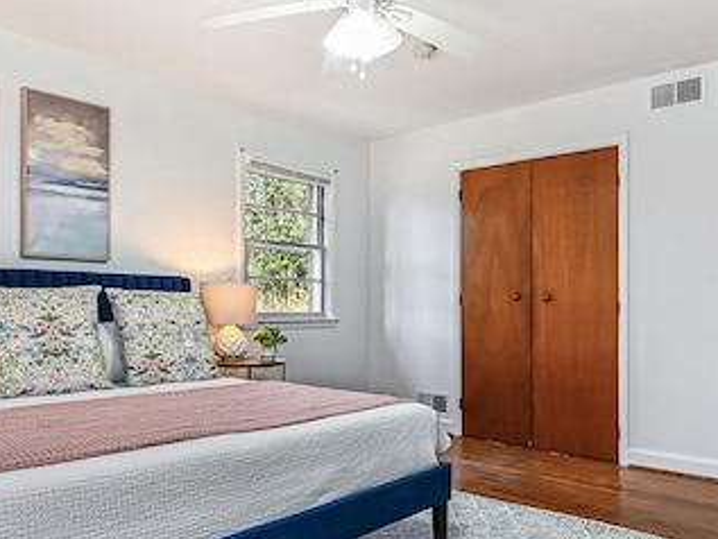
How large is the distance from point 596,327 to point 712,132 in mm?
1384

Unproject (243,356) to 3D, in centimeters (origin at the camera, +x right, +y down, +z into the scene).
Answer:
(-75, 58, 434)

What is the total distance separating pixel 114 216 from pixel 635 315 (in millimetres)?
3331

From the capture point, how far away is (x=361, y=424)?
8.03 feet

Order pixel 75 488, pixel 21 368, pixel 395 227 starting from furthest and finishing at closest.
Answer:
pixel 395 227 → pixel 21 368 → pixel 75 488

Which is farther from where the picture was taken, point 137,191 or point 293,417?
point 137,191

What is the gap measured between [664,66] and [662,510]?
2.58m

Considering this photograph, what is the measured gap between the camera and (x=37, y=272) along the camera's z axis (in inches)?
143

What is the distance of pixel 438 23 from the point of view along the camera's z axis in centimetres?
283

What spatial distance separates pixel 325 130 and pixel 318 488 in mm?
3724

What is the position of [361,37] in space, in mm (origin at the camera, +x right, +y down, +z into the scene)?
(12, -964, 2833)

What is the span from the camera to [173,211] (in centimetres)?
442

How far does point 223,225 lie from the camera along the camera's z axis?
15.4ft

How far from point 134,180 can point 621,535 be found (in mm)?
3375

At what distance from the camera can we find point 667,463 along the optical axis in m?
4.06

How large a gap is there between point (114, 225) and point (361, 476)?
2.48m

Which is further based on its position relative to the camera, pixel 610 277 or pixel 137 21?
pixel 610 277

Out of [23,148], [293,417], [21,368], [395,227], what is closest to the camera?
[293,417]

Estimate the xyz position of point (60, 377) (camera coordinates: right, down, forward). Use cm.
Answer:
(-137, 50, 308)

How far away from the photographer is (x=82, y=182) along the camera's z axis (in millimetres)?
3949

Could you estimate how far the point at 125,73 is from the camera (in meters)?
4.20

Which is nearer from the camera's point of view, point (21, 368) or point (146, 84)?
point (21, 368)

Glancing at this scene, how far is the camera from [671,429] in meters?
4.06
